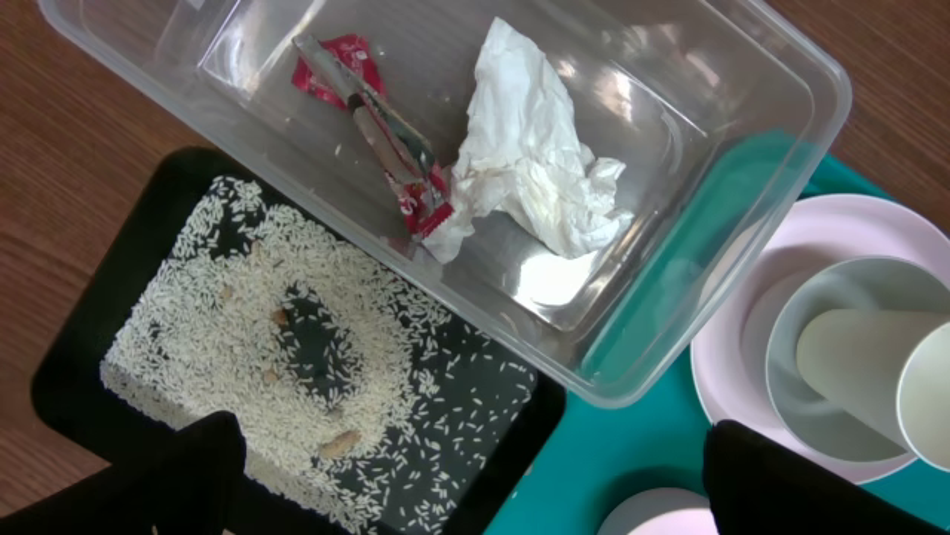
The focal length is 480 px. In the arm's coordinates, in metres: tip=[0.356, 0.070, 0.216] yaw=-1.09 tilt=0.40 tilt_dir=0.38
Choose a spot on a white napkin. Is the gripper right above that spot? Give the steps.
White napkin: pixel (526, 171)
Spot straight below the gripper: (464, 329)
Offset right in the image ≈ 0.034 m
Offset up in the image ≈ 0.078 m
Image right, in the arm's axes = (cos(yaw), sin(yaw)) = (cos(-1.09), sin(-1.09)) = (0.462, -0.887)
Image up, in the arm's axes = (-sin(yaw), cos(yaw)) = (0.887, 0.462)
Move = offset right × image right + offset up × image up = 0.034 × (0.462, -0.887) + 0.078 × (0.887, 0.462) = (0.085, 0.006) m
Goal = tip + move = (0.356, 0.070) + (0.085, 0.006) = (0.441, 0.076) m
Distance to move = √(0.085² + 0.006²) = 0.085 m
Lined up (within 0.02 m)? 0.085 ≥ 0.02, so no
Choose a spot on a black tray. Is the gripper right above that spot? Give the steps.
Black tray: pixel (80, 409)
Spot straight below the gripper: (464, 329)
Offset right in the image ≈ -0.248 m
Offset up in the image ≈ -0.071 m
Image right, in the arm's axes = (cos(yaw), sin(yaw)) = (cos(-1.09), sin(-1.09)) = (0.462, -0.887)
Image up, in the arm's axes = (-sin(yaw), cos(yaw)) = (0.887, 0.462)
Move = offset right × image right + offset up × image up = -0.248 × (0.462, -0.887) + (-0.071) × (0.887, 0.462) = (-0.178, 0.187) m
Goal = tip + move = (0.356, 0.070) + (-0.178, 0.187) = (0.178, 0.257) m
Distance to move = √((-0.178)² + 0.187²) = 0.258 m
Lined up (within 0.02 m)? 0.258 ≥ 0.02, so no
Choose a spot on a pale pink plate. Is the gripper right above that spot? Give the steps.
Pale pink plate: pixel (839, 228)
Spot straight below the gripper: (464, 329)
Offset right in the image ≈ 0.241 m
Offset up in the image ≈ 0.050 m
Image right, in the arm's axes = (cos(yaw), sin(yaw)) = (cos(-1.09), sin(-1.09)) = (0.462, -0.887)
Image up, in the arm's axes = (-sin(yaw), cos(yaw)) = (0.887, 0.462)
Move = offset right × image right + offset up × image up = 0.241 × (0.462, -0.887) + 0.050 × (0.887, 0.462) = (0.156, -0.191) m
Goal = tip + move = (0.356, 0.070) + (0.156, -0.191) = (0.512, -0.121) m
Distance to move = √(0.156² + (-0.191)²) = 0.247 m
Lined up (within 0.02 m)? 0.247 ≥ 0.02, so no
